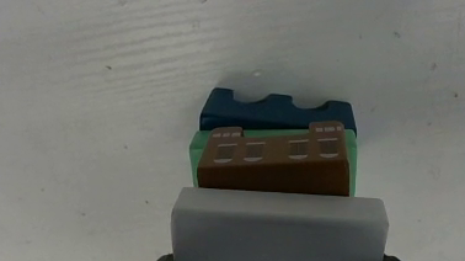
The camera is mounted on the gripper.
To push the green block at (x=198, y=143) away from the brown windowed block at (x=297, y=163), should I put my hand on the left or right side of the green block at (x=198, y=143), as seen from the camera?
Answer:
Right
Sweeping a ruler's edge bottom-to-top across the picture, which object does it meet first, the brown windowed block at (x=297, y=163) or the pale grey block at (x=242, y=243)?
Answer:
The pale grey block
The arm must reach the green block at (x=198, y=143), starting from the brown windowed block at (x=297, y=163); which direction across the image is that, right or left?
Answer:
Left
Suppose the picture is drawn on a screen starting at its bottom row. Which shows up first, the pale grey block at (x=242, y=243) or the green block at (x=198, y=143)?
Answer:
The pale grey block
